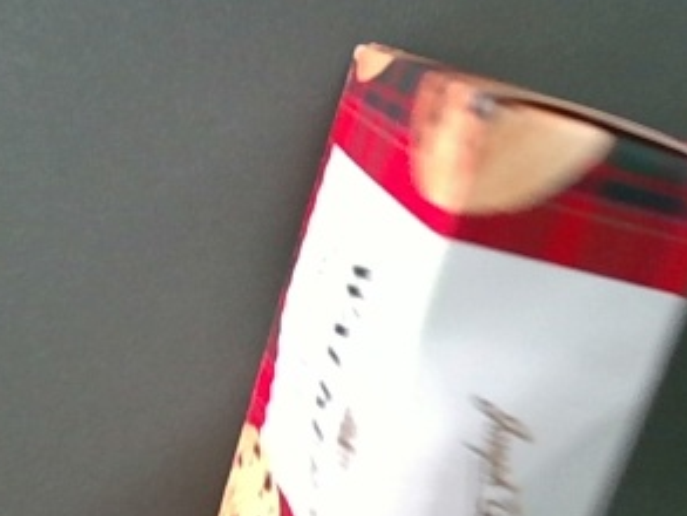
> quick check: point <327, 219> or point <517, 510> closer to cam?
Point <517, 510>
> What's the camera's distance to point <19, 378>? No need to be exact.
0.21 m
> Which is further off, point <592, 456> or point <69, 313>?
Point <69, 313>
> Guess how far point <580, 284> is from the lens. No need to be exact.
0.13 m
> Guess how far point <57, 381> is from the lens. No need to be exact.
0.21 m
